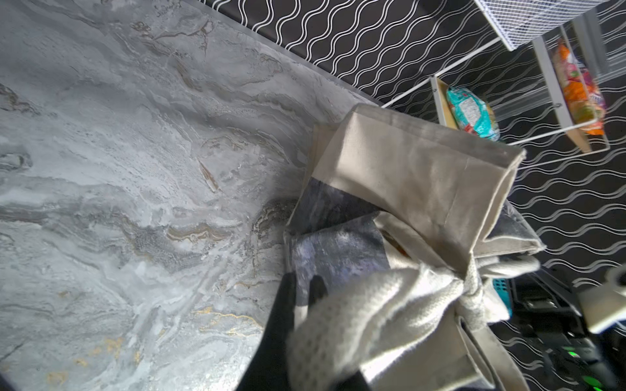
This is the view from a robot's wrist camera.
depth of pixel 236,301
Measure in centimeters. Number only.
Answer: 32.4
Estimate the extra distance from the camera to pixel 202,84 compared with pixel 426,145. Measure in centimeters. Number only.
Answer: 14.7
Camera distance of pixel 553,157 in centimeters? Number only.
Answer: 63.0
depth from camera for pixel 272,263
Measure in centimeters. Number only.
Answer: 36.6
